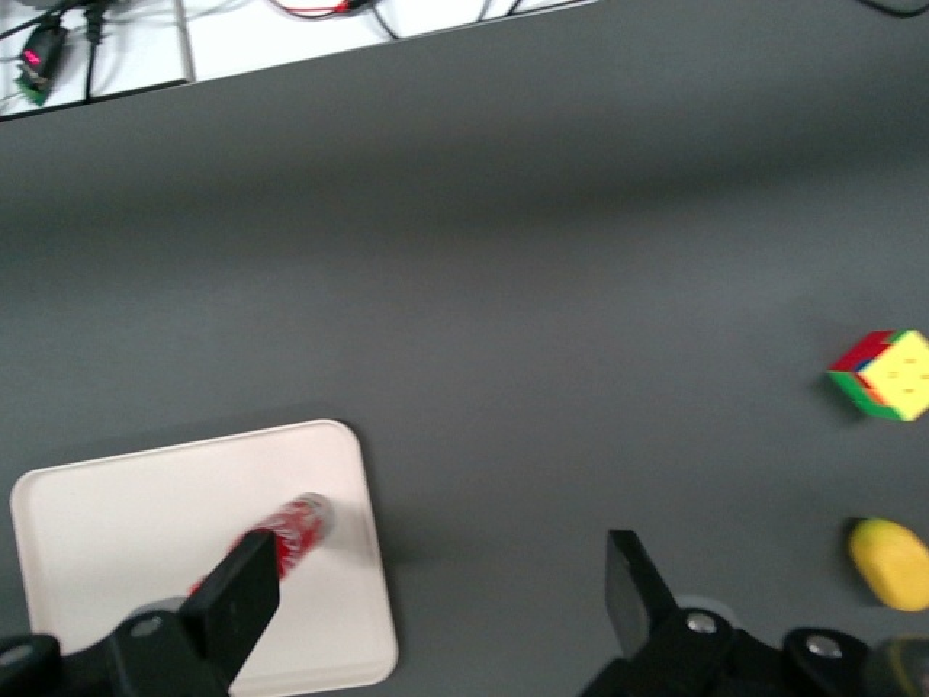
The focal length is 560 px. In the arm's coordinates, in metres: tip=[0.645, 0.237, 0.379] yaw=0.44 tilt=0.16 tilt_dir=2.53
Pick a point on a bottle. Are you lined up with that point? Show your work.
Bottle: pixel (295, 527)
Spot straight below the gripper: (496, 408)
Offset right in the picture ≈ -0.173 m
Offset up in the picture ≈ -0.093 m
Picture right, in the arm's axes = (cos(yaw), sin(yaw)) = (cos(0.44), sin(0.44)) = (0.905, 0.426)
Picture up, in the arm's axes = (-sin(yaw), cos(yaw)) = (-0.426, 0.905)
Move = offset right × picture right + offset up × picture up = -0.173 × (0.905, 0.426) + (-0.093) × (-0.426, 0.905) = (-0.117, -0.158) m
Target = tip + move = (0.645, 0.237) + (-0.117, -0.158) = (0.528, 0.079) m
Length of the move = √((-0.117)² + (-0.158)²) = 0.197 m
Lined up (within 0.02 m)? 0.197 ≥ 0.02, so no
